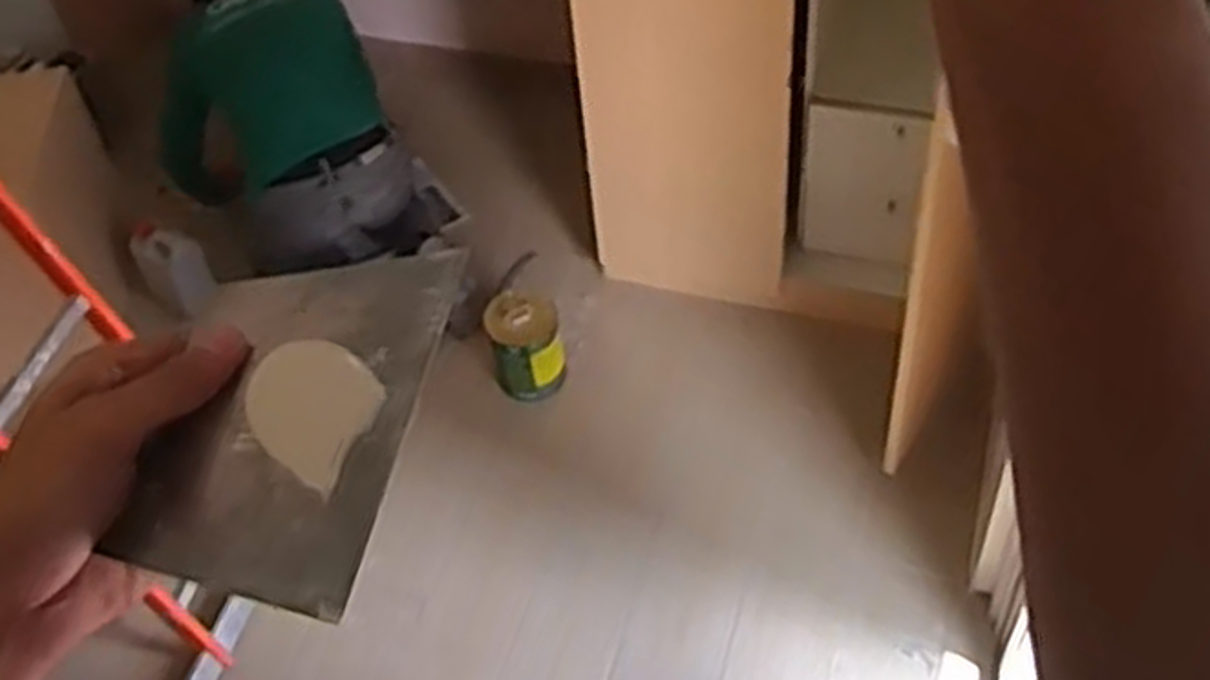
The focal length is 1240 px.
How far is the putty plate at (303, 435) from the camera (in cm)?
41.1
